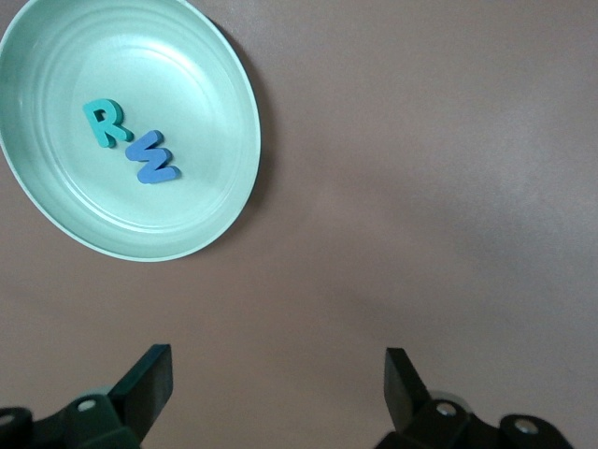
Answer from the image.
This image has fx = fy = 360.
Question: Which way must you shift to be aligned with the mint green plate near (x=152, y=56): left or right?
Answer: left

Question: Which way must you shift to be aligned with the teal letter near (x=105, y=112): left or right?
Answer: left

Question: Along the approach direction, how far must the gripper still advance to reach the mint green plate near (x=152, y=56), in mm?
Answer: 113

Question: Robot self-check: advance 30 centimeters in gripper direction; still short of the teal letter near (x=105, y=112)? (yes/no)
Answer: no

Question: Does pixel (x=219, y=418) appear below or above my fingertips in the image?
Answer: below

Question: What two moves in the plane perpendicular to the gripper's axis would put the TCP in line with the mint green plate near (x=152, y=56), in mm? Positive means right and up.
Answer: (-98, 178)

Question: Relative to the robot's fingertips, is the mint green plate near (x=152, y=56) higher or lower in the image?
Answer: higher

